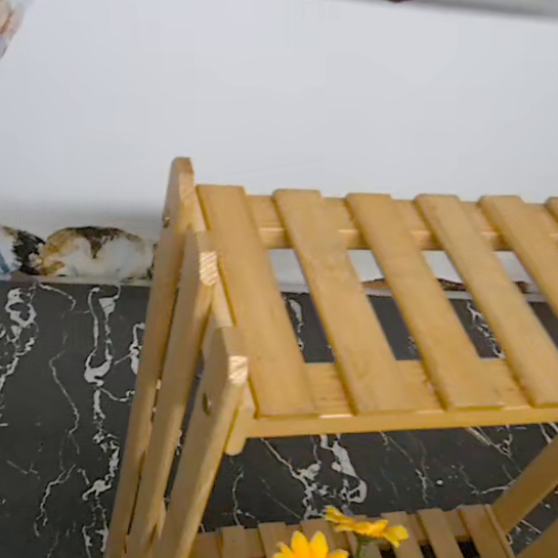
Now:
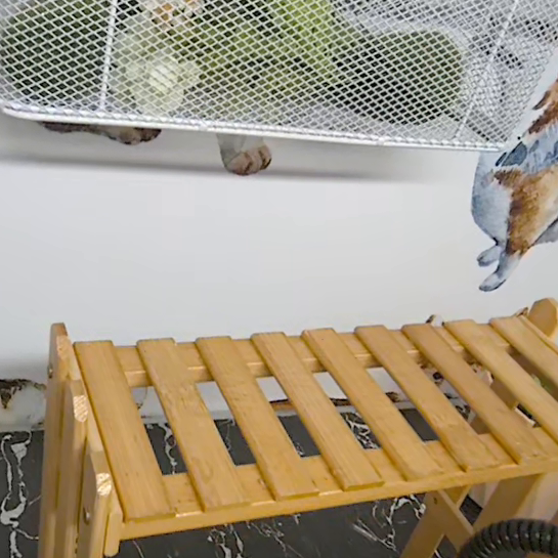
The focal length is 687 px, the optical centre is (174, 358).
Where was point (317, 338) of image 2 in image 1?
[500, 207]
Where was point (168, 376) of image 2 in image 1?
[312, 238]
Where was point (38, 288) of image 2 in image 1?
[145, 120]
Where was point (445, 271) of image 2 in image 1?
out of view
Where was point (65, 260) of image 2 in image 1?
[173, 94]
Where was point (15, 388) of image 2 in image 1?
[106, 237]
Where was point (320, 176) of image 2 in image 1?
[489, 10]
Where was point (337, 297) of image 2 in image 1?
[480, 165]
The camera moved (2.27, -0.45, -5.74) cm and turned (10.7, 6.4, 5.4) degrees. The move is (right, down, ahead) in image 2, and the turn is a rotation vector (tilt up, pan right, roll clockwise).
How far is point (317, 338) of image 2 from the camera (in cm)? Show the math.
Same point in image 1: (500, 207)
Lens distortion: small, but non-square pixels can throw off triangulation
Depth: about 35.7 cm
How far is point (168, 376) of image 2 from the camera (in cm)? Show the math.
Same point in image 1: (312, 238)
Lens distortion: small, but non-square pixels can throw off triangulation
Depth: about 31.1 cm
